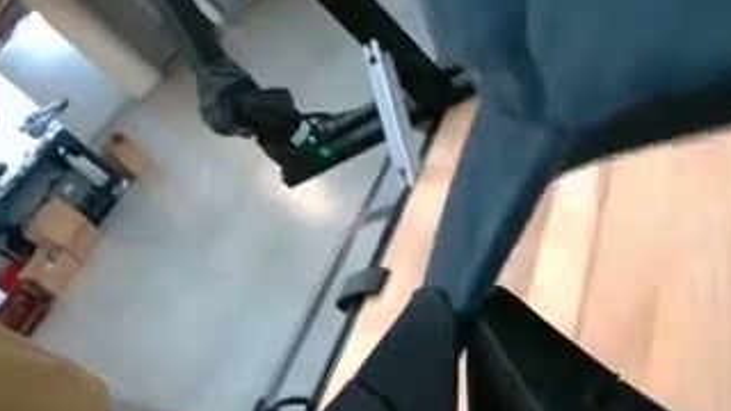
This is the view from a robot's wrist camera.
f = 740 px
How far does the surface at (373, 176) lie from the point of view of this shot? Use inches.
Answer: 117.6 in.
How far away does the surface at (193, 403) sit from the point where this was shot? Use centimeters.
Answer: 277.5 cm.
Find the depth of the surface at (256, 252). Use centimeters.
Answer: 337.0 cm.
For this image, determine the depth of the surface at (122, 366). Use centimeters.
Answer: 362.9 cm.
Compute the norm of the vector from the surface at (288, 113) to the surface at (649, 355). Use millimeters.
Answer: 619 mm.
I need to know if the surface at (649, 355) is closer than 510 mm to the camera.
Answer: Yes.
